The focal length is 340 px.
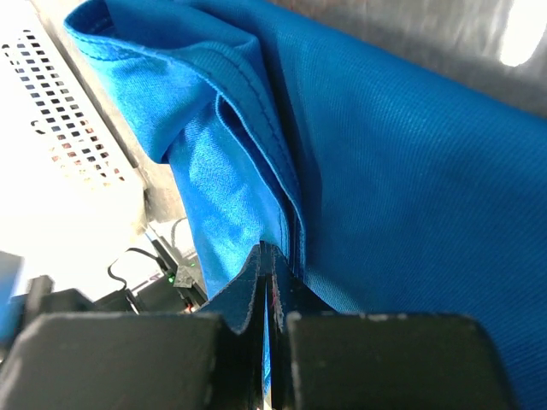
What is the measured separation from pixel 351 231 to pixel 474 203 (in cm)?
4.2

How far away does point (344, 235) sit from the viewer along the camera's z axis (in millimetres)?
110

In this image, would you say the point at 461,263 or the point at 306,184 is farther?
the point at 306,184

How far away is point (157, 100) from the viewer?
5.26 inches

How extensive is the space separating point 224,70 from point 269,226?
0.07m

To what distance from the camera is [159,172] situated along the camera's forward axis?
11.53 inches

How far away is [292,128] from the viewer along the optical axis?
0.361ft

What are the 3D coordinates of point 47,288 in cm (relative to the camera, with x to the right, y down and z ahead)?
(-12.3, 4.5, 18.2)

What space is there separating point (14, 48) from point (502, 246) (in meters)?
0.46

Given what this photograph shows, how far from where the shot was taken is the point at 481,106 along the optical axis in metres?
0.07

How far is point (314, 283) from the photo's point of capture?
137 mm

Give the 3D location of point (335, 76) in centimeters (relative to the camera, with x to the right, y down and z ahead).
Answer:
(1.6, -3.3, 8.6)

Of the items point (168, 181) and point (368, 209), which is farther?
point (168, 181)

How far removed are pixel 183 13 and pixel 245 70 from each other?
44 millimetres

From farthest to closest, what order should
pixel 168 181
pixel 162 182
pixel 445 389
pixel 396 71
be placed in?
pixel 162 182 > pixel 168 181 > pixel 396 71 > pixel 445 389

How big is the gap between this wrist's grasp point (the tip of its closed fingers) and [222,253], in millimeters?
39

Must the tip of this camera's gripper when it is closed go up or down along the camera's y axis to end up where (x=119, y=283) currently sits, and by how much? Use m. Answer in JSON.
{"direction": "down", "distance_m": 0.094}

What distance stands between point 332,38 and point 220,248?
121 mm

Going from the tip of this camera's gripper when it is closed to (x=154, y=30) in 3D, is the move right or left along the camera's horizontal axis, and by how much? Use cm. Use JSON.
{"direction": "left", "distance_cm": 4.5}

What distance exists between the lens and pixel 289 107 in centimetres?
10.7

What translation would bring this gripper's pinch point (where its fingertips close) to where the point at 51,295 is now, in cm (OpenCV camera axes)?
(-11.5, 2.7, 2.7)

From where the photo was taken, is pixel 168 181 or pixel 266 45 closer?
pixel 266 45

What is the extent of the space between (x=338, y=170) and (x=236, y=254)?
0.09 meters

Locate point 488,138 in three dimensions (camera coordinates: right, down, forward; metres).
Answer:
(0.041, -0.013, 0.063)

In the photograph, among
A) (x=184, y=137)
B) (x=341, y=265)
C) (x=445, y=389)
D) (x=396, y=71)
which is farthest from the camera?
(x=184, y=137)

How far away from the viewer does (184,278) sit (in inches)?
18.85

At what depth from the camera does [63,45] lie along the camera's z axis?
34.9 centimetres
